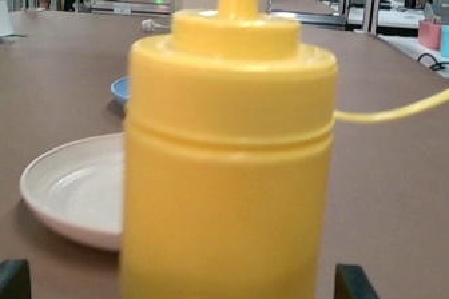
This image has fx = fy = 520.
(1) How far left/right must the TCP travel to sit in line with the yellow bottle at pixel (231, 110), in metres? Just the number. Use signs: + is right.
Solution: +0.013
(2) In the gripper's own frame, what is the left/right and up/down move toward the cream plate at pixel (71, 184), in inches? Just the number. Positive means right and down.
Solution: -4.2, +1.9
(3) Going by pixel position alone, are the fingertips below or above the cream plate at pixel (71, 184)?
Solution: below
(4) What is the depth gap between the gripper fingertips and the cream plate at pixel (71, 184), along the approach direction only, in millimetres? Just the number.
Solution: 250
